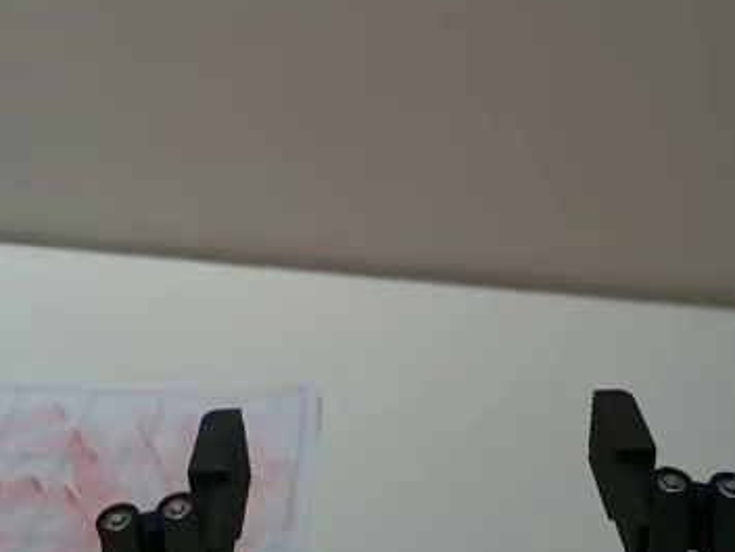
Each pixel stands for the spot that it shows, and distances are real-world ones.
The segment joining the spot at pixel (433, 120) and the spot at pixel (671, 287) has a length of 17 cm.
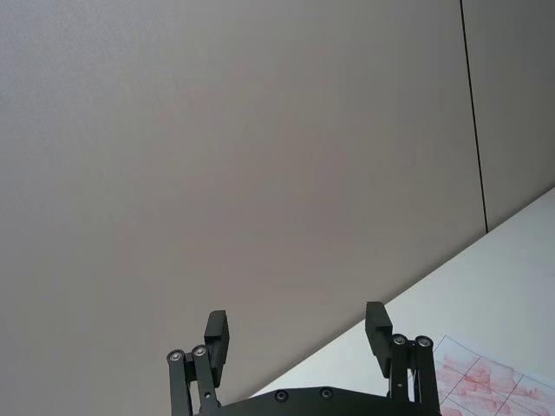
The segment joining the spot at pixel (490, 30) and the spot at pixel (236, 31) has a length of 41 cm.
